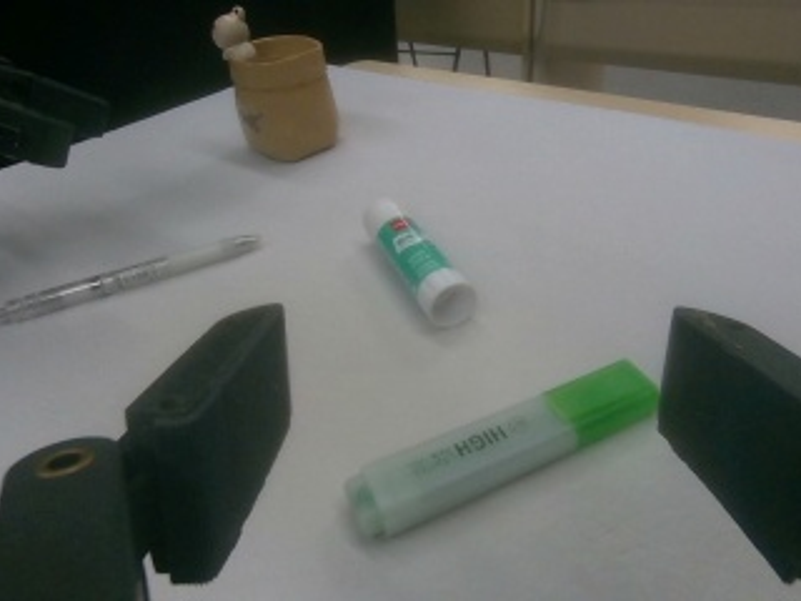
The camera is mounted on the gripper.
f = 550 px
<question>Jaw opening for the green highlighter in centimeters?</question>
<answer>Roughly 2.4 centimetres.</answer>
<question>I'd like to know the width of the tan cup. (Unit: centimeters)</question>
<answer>That'd be about 7.1 centimetres.</answer>
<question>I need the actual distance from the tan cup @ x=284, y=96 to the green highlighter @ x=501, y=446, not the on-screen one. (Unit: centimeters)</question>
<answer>Close to 32.2 centimetres.</answer>
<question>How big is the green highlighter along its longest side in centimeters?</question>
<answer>That's around 12.1 centimetres.</answer>
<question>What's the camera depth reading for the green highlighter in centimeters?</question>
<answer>It's 18.9 centimetres away.</answer>
